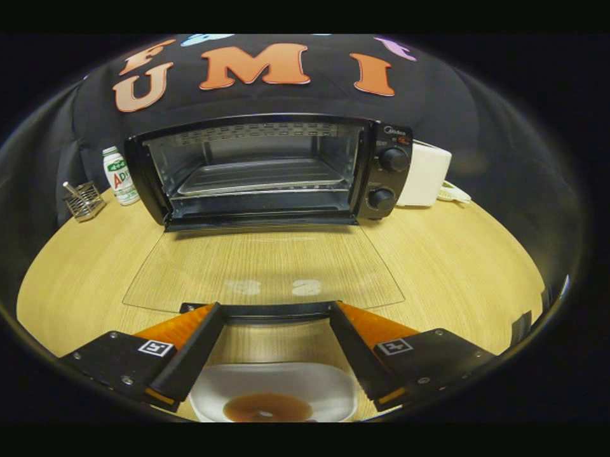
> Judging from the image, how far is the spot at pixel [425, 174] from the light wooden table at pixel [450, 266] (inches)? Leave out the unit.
7.9
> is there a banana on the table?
No, there's no banana on the table.
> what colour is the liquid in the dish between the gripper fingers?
The liquid is brown.
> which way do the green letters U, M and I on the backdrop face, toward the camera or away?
Toward the camera, but they're orange, not green.
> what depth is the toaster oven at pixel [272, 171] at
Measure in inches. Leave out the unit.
13.3
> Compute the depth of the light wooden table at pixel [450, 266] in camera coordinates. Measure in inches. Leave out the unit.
9.9
